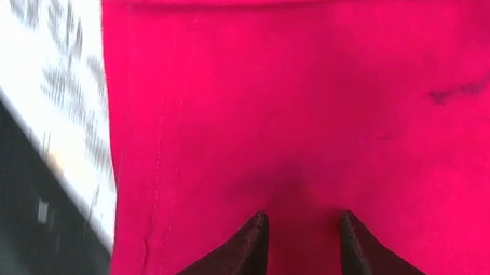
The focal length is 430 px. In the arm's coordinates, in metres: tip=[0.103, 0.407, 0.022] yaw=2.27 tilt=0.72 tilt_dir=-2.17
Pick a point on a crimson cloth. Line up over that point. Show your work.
Crimson cloth: pixel (427, 69)
Going straight down, the gripper lands at: (304, 219)
Error right in the image ≈ 0.040 m
Error up in the image ≈ 0.052 m
Image right, in the arm's axes = (cos(yaw), sin(yaw)) = (cos(2.27), sin(2.27)) = (-0.644, 0.765)
Image up, in the arm's axes = (-sin(yaw), cos(yaw)) = (-0.765, -0.644)
Move = error right * image right + error up * image up = 0.040 * (-0.644, 0.765) + 0.052 * (-0.765, -0.644) = (-0.066, -0.003) m
Target = tip + move = (0.103, 0.407) + (-0.066, -0.003) = (0.037, 0.404) m
Distance to move = sqrt((-0.066)^2 + (-0.003)^2) = 0.066 m
Lined up before the move (within 0.02 m)? 0.066 >= 0.02, so no
